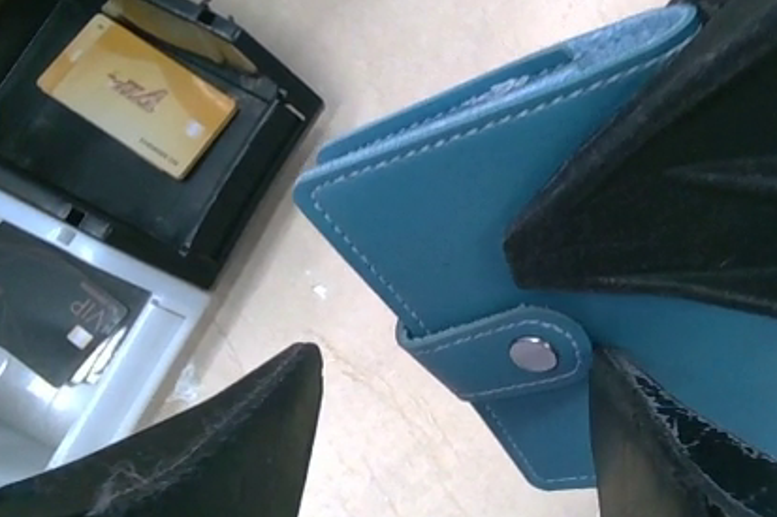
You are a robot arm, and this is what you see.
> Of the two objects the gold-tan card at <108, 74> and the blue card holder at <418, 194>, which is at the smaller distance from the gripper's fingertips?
the blue card holder
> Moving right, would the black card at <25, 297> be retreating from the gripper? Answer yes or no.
no
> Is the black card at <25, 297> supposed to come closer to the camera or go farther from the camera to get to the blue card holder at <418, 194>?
closer
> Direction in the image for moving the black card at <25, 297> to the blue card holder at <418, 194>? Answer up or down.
up
